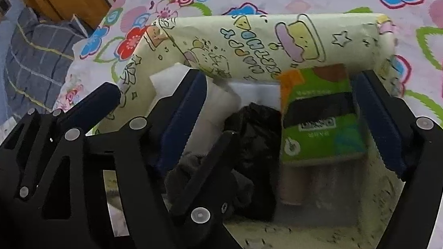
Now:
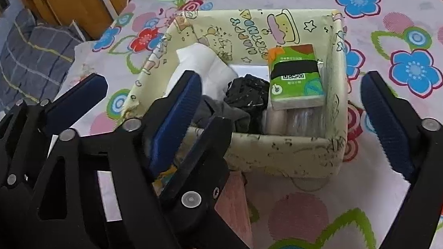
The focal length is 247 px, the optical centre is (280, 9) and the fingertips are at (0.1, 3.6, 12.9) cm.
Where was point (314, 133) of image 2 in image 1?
[345, 195]
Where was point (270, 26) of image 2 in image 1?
[280, 39]
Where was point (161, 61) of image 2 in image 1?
[129, 96]
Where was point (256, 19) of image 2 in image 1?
[259, 29]
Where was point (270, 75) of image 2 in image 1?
[283, 116]
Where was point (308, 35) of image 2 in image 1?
[339, 52]
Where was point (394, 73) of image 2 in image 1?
out of view
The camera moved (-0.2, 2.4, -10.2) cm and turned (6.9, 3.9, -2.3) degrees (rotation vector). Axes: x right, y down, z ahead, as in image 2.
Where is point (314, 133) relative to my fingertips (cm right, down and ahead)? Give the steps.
Same point in image 1: (345, 195)
Lens distortion: too large to triangulate
Depth by eye ≈ 22.3 cm
Right of the camera ≈ 3.4 cm
Down from the camera ≈ 12.5 cm
Offset = (right, down, depth) - fingertips = (3.4, 12.5, 22.3) - (0.1, 3.6, 12.9) = (3.3, 8.9, 9.4) cm
Between the fingers? no
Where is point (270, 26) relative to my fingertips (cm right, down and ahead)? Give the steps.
Same point in image 1: (280, 39)
Lens distortion: small
Without the rotation = (280, 39) rotated by (-6.9, -3.9, 2.3) degrees = (261, 70)
Shift in y = 70 - 26 = 44 px
Pixels from centre = 70 - 9 = 61 px
Depth = (focal length * move down - pixels from centre * move ahead) / shift = (247 * 2.4 - 61 * (-10.2)) / 44 = (592.8 - (-622.2)) / 44 = 1215 / 44 = 27.6 cm
Right of the camera = (x - centre x) * depth / focal length = (270 - 280) * 27.6 / 247 = -1.1 cm
Down from the camera = (y - centre y) * depth / focal length = (26 - 9) * 27.6 / 247 = 1.9 cm
Offset = (right, down, depth) - fingertips = (-1.1, 1.9, 27.6) - (0.1, 3.6, 12.9) = (-1.2, -1.7, 14.7) cm
Between the fingers? no
